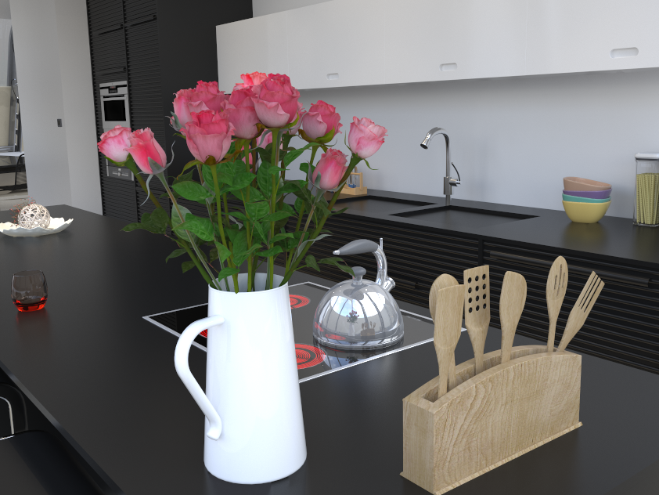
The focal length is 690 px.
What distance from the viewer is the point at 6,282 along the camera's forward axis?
227cm

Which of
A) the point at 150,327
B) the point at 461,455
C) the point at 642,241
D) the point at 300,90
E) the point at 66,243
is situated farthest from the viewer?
the point at 300,90

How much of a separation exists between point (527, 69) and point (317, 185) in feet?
8.20

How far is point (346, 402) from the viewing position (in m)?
1.31

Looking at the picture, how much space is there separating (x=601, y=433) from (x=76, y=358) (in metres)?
1.09

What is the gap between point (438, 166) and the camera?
4.15 metres

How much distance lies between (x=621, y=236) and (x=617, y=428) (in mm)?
1813

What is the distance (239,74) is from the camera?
508cm

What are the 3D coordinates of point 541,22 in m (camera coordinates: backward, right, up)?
(-3.10, 0.94, 1.00)

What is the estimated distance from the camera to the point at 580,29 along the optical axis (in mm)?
2960

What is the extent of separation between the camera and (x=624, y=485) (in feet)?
3.37

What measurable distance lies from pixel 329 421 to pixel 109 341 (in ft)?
2.29

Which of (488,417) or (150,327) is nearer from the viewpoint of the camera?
(488,417)

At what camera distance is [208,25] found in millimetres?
5208

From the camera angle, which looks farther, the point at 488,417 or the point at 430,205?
the point at 430,205

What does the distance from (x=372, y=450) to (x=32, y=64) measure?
6540mm

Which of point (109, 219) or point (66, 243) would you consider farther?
point (109, 219)

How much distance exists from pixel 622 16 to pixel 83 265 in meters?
2.32

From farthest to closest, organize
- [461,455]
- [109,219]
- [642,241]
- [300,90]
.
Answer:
[300,90]
[109,219]
[642,241]
[461,455]

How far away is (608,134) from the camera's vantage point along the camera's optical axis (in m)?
3.29

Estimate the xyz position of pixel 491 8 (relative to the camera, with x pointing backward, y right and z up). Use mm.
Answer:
(-3290, 766, 1135)

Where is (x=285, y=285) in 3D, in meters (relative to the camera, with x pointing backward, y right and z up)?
(-1.03, -0.07, -0.06)

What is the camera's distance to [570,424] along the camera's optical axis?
1.19 m
